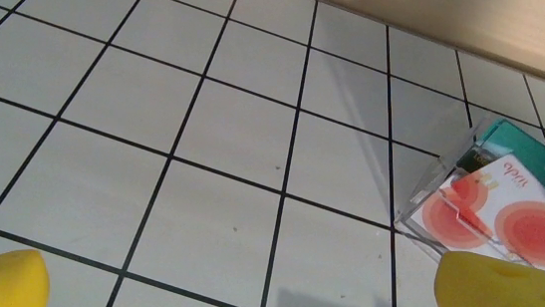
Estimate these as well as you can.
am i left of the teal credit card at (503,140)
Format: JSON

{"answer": true}

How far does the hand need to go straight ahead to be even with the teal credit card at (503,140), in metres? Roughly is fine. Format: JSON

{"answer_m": 0.23}

